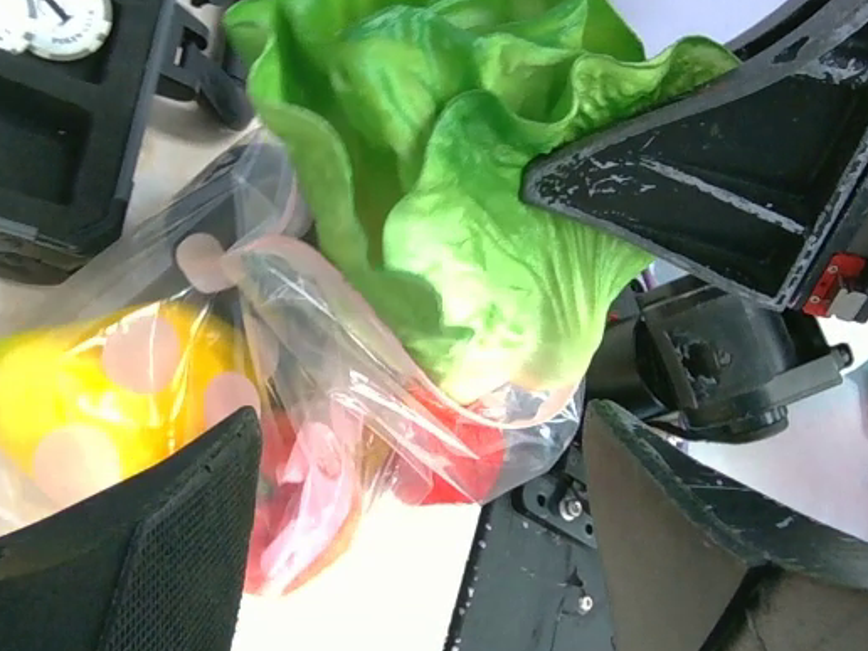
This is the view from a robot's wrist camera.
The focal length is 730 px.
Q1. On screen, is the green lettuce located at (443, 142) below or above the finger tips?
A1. Above

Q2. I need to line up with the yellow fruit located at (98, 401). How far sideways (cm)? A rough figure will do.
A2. 10 cm to the left

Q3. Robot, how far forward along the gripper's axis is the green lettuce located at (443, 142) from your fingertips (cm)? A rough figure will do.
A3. 8 cm

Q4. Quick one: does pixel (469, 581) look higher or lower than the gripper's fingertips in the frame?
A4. Lower

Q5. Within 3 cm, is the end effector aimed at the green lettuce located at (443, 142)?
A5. Yes

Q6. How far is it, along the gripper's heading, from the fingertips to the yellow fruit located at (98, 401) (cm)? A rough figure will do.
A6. 4 cm

